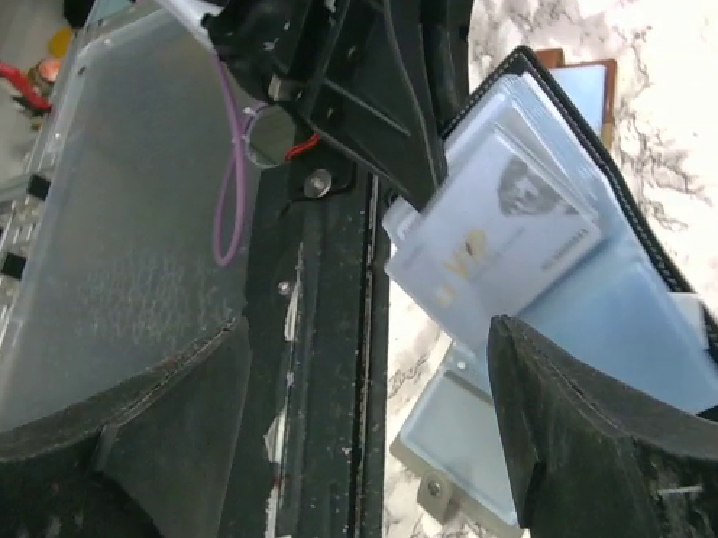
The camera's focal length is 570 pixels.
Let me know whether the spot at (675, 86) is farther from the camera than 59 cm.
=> no
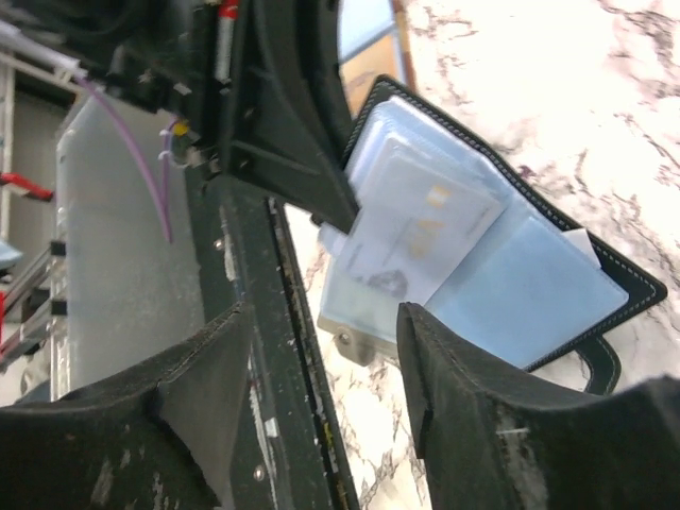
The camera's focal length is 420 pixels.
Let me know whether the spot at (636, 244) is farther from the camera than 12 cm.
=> yes
